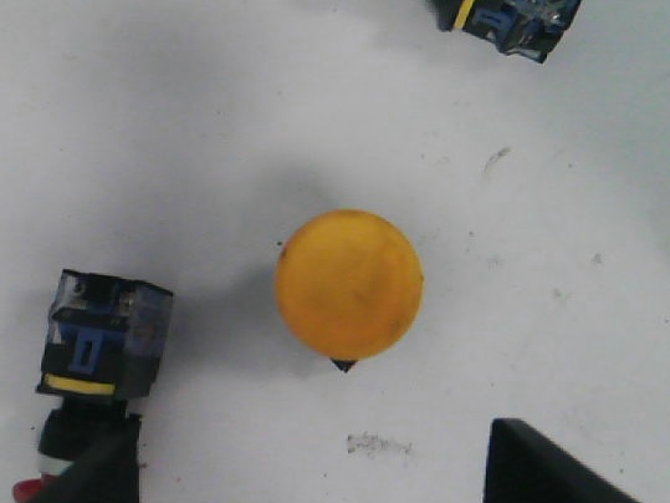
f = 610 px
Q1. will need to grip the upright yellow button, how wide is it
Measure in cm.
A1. 3.8 centimeters wide.

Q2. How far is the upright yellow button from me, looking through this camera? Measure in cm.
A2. It's 15.3 centimeters away.

